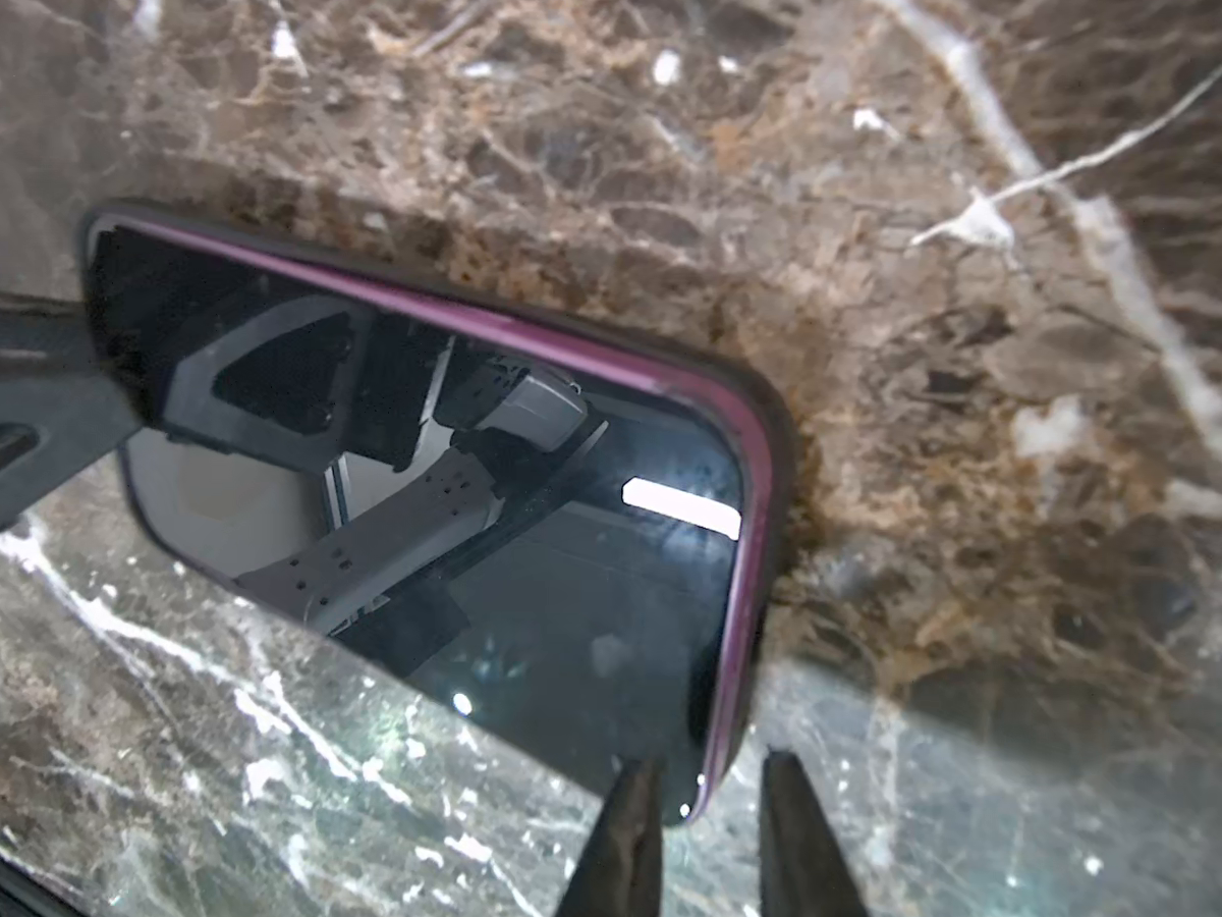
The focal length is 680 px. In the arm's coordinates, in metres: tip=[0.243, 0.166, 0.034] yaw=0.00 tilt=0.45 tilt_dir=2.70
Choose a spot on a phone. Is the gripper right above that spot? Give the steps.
Phone: at (525, 539)
Going straight down, the gripper lands at: (740, 721)
Offset right in the image ≈ -0.037 m
Offset up in the image ≈ 0.023 m
Image right, in the arm's axes = (cos(yaw), sin(yaw)) = (cos(0.00), sin(0.00)) = (1.000, 0.000)
Image up, in the arm's axes = (-sin(yaw), cos(yaw)) = (0.000, 1.000)
Move = offset right × image right + offset up × image up = -0.037 × (1.000, 0.000) + 0.023 × (0.000, 1.000) = (-0.037, 0.023) m
Goal = tip + move = (0.243, 0.166) + (-0.037, 0.023) = (0.206, 0.189) m
Length of the move = √((-0.037)² + 0.023²) = 0.044 m
Lined up (within 0.02 m)? 0.044 ≥ 0.02, so no
